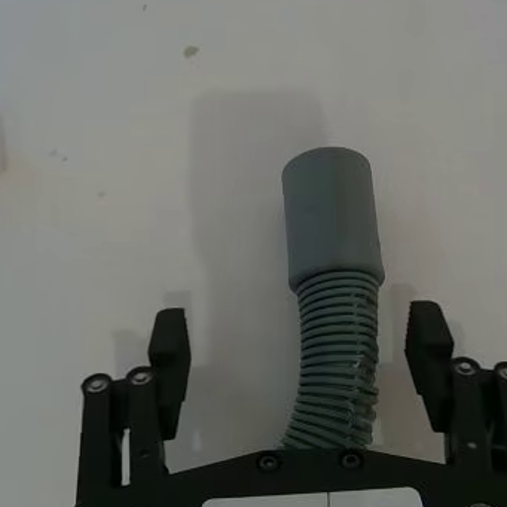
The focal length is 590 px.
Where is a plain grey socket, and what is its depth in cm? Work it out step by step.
Pixel: (326, 205)
Edges: (285, 220), (374, 213)
Span in the image = √((374 − 285)² + (220 − 213)²) = 89 px
Physical span ≈ 2.7 cm
Depth = focal length × physical span / span in the image = 590 × 2.7 / 89 = 17.9 cm
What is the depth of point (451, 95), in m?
0.23
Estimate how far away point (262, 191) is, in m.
0.21
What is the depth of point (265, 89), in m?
0.23
